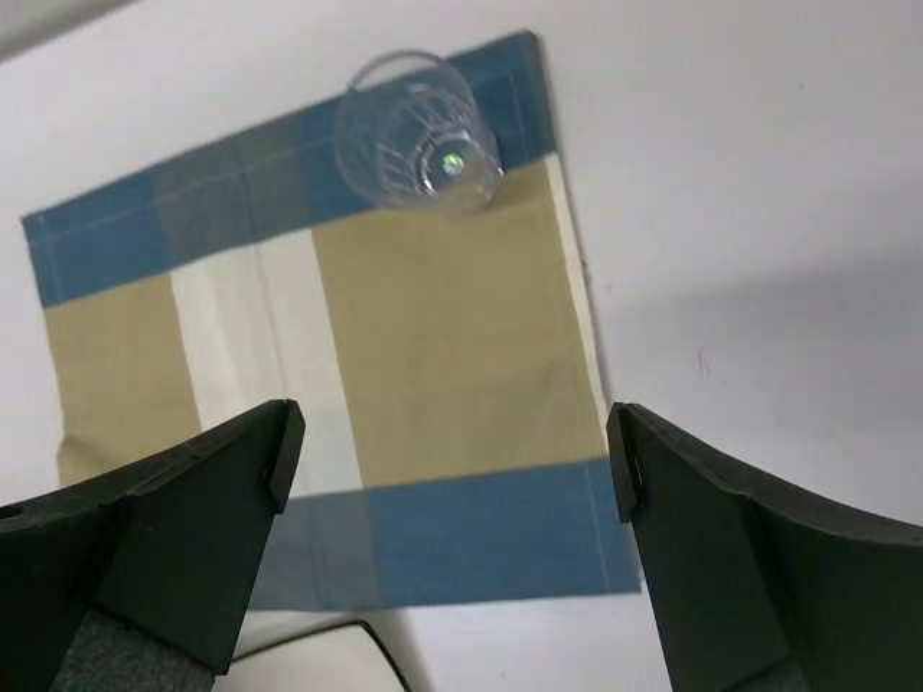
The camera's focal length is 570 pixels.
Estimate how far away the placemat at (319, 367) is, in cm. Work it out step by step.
Physical size ≈ 36.7 cm
Endpoints: (275, 121), (363, 607)
Size in the image = √((363 - 275)² + (607 - 121)²) = 494 px
Distance = focal length × physical size / size in the image = 570 × 36.7 / 494 = 42.3 cm
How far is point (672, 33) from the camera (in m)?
0.34
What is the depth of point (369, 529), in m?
0.41
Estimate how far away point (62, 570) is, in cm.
6.9
